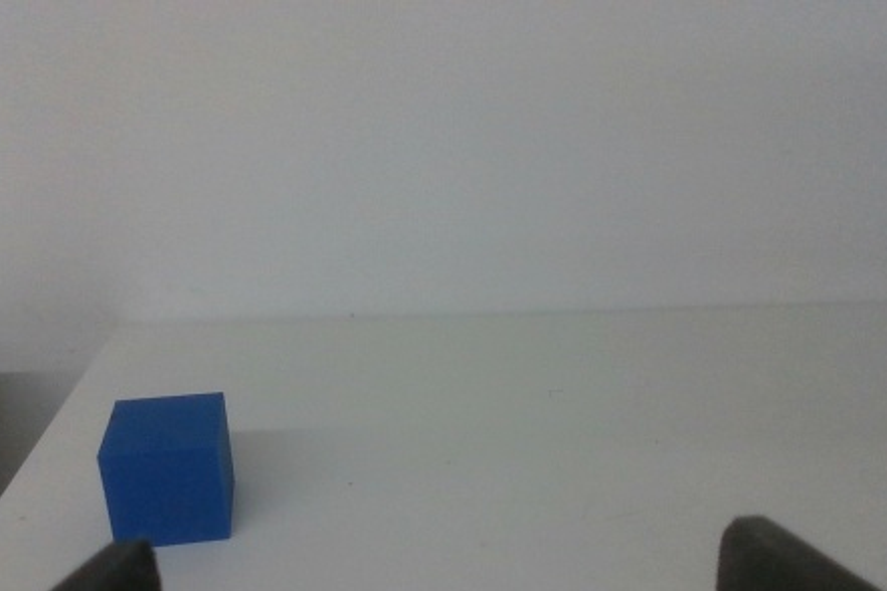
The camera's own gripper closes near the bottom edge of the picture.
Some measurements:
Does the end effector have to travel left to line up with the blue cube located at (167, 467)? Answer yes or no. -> yes
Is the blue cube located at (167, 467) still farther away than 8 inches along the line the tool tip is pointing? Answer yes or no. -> yes
